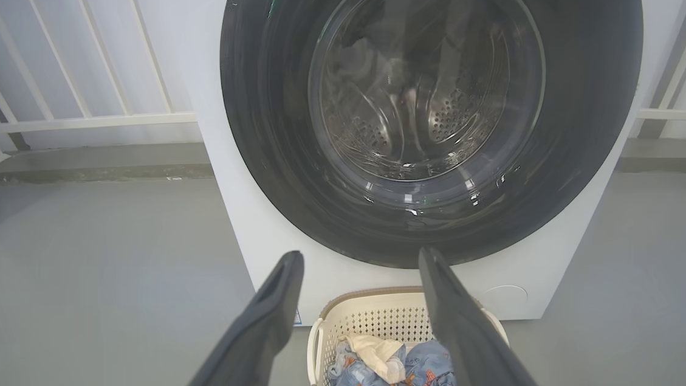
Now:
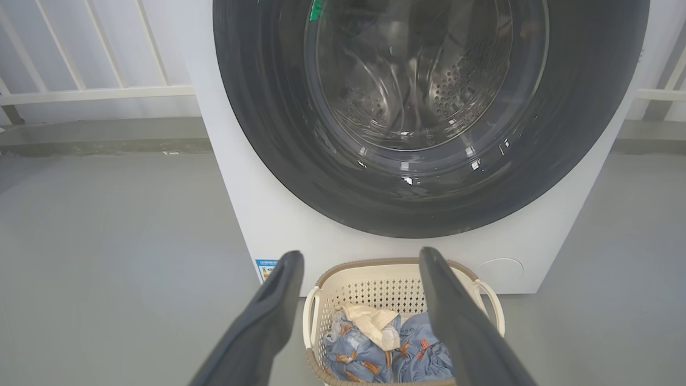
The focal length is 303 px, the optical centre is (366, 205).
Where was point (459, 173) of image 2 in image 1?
[460, 205]
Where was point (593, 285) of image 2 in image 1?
[601, 309]
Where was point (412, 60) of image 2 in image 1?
[411, 91]
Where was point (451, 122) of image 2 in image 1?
[451, 154]
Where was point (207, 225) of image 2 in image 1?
[208, 251]
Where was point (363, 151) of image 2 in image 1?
[364, 181]
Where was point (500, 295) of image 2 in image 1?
[504, 321]
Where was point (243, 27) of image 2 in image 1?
[246, 65]
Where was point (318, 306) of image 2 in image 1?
[322, 338]
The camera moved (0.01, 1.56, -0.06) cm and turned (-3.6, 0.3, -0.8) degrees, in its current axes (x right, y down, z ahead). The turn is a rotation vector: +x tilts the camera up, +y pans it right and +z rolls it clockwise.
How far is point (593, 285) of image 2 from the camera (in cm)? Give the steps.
Match in image 1: (601, 309)
Lens distortion: small
Without the rotation = (601, 309) rotated by (3.6, -0.3, 0.8) degrees = (593, 291)
Disparity in y = 291 - 285 = 6 px, too small to triangulate
Depth by eye: about 66.6 cm
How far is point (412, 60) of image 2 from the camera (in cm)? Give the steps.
Match in image 1: (411, 91)
Lens distortion: small
Without the rotation = (411, 91) rotated by (3.6, -0.3, 0.8) degrees = (412, 69)
Disparity in y = 69 - 60 = 9 px, too small to triangulate
Depth by eye: about 41.5 cm
